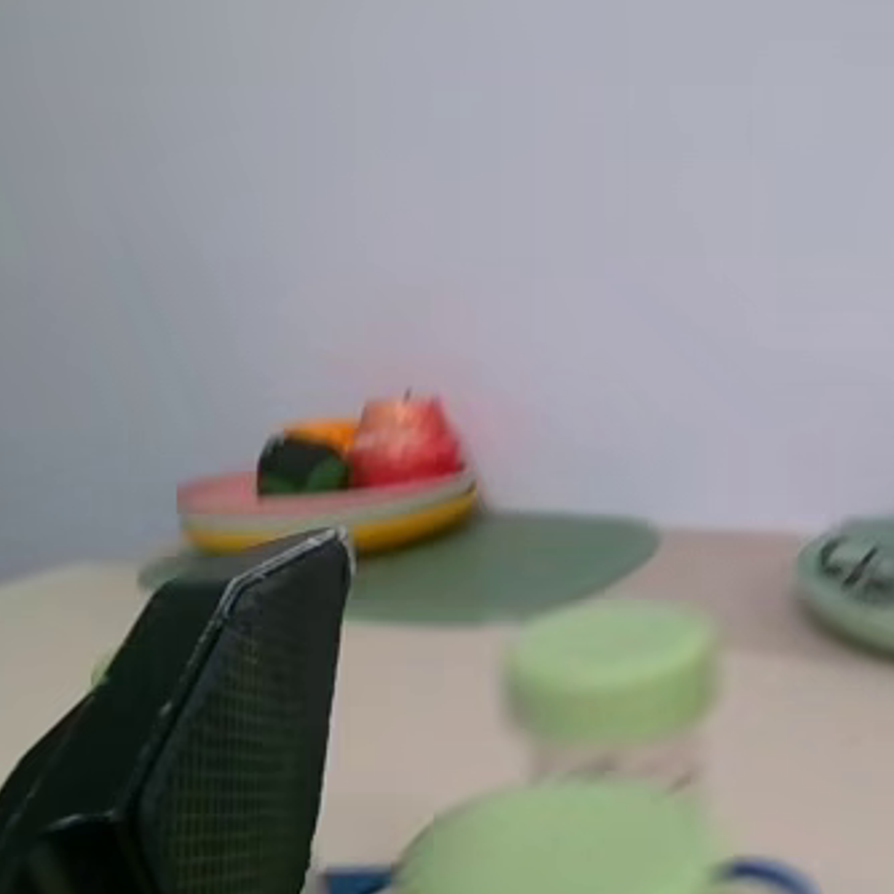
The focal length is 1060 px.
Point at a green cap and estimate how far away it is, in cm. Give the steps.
Location: (600, 670)
Opposite edges: (507, 671), (716, 671)
Apparent size = 716 - 507 = 209 px
Actual size ≈ 3.3 cm
Distance = focal length · actual size / apparent size = 1060 · 3.3 / 209 = 16.7 cm
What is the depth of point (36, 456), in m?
1.000
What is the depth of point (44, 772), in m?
0.063
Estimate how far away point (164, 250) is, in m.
0.851
